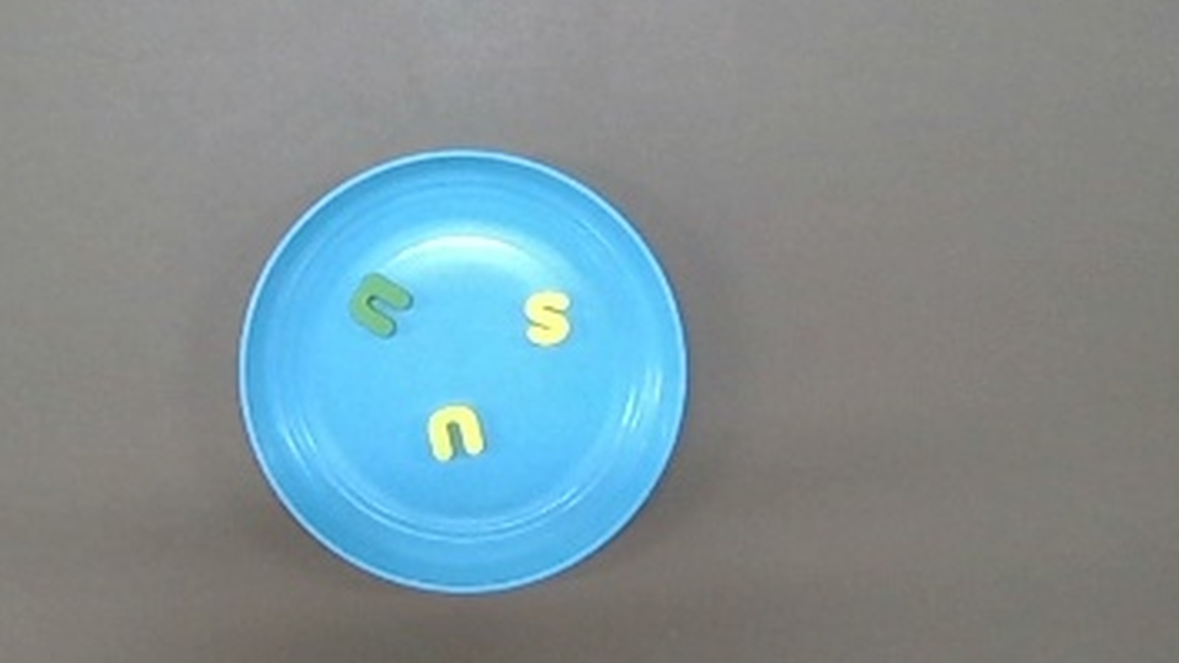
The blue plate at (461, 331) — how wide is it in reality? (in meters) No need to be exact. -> The blue plate at (461, 331): about 0.20 meters.
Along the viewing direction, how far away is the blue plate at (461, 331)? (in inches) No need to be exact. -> Roughly 23 inches.
